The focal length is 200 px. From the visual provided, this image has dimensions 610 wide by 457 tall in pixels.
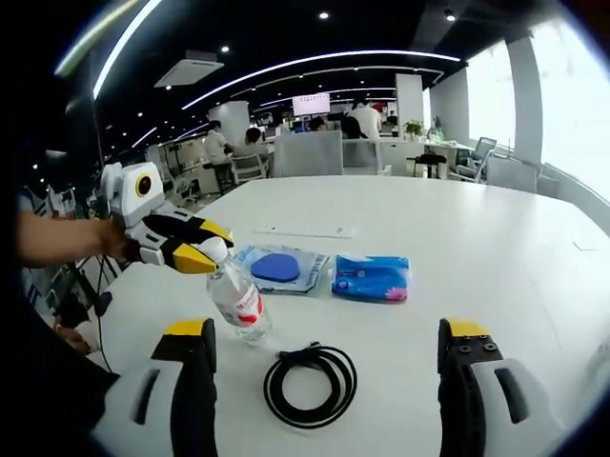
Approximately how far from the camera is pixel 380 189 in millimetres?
809

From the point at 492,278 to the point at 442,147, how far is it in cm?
275.9

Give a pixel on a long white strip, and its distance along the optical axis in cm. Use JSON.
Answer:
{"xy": [305, 230], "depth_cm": 56.6}

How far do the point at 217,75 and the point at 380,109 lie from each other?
430.2cm

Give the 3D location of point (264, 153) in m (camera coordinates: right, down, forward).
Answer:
(-0.879, -1.153, 2.727)

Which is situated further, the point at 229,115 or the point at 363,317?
the point at 229,115

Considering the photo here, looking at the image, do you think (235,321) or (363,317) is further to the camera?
(363,317)

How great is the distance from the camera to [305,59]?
9.404 ft

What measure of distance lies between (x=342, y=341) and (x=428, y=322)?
141 millimetres

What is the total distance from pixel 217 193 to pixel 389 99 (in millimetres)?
5249

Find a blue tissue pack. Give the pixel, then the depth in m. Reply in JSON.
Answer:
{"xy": [372, 278], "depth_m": 0.342}

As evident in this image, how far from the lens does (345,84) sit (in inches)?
183.50

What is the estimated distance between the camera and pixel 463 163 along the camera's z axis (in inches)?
82.36

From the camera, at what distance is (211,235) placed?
0.718 feet

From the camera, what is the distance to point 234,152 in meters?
2.608

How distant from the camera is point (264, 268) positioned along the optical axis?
40.8 centimetres

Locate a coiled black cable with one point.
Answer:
[310,384]

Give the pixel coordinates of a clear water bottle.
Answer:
(239,303)

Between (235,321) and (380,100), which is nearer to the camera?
(235,321)

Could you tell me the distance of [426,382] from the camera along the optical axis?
0.189m

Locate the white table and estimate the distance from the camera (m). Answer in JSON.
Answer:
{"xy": [496, 248], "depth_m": 0.395}

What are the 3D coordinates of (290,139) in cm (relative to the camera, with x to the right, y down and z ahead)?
(-21.7, -59.3, 118.6)
